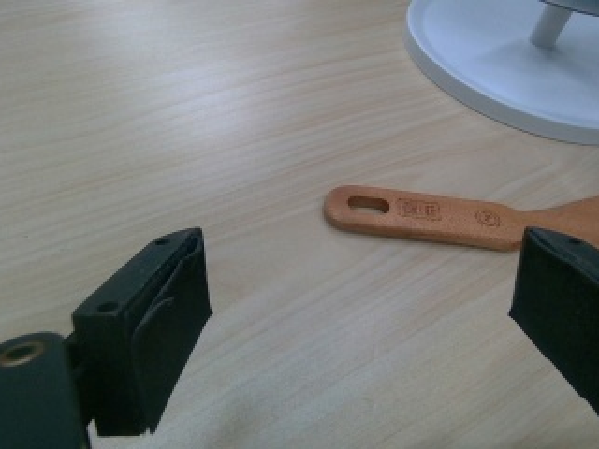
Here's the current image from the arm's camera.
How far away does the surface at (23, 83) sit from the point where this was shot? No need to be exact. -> Depth: 24 centimetres.
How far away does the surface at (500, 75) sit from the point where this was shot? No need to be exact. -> Depth: 26 centimetres.
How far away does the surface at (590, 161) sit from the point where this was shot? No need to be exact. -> Depth: 23 centimetres.
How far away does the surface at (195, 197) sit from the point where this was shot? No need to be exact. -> Depth: 19 centimetres.
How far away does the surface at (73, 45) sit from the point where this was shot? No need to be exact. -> Depth: 26 centimetres.
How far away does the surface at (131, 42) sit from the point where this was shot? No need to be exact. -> Depth: 27 centimetres.
